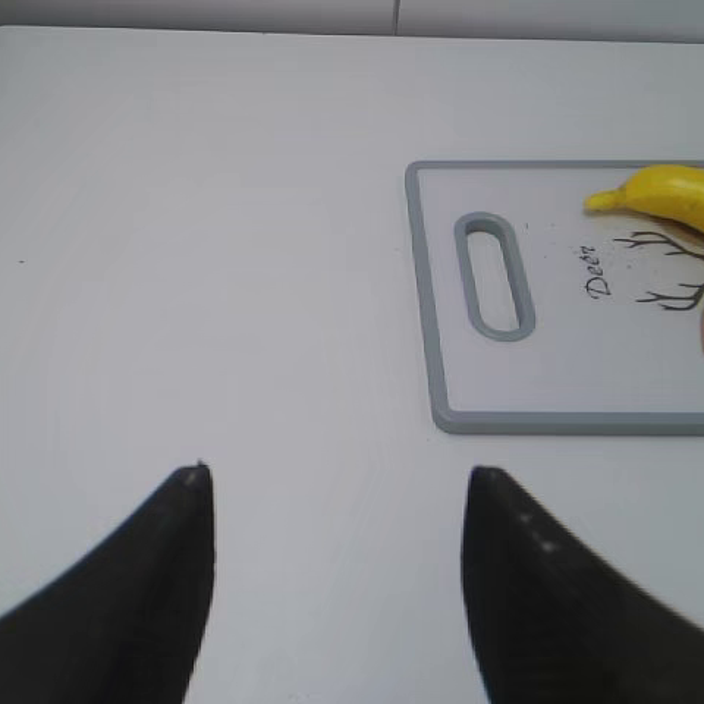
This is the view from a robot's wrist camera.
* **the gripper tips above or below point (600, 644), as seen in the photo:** above
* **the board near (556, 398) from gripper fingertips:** 12.2 inches
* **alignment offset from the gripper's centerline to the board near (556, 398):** right 4.9 inches; down 4.1 inches
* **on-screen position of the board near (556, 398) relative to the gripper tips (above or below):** above
